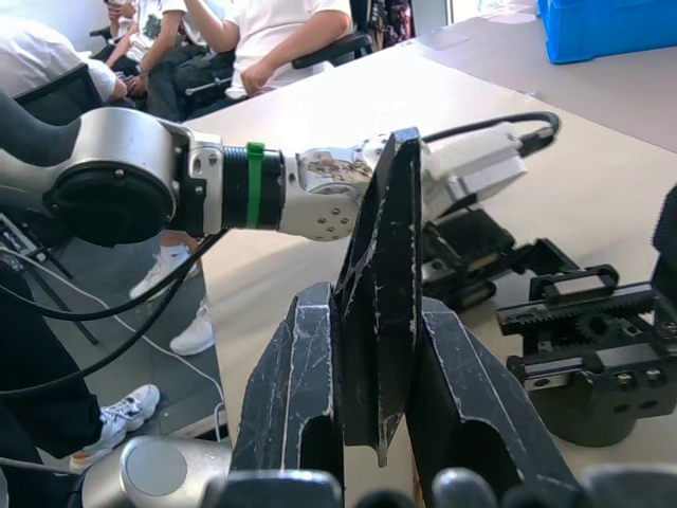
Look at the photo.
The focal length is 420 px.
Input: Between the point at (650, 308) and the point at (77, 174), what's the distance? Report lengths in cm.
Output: Roughly 27.5cm
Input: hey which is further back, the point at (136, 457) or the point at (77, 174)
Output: The point at (136, 457)
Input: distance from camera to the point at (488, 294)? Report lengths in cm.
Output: Roughly 24.9cm
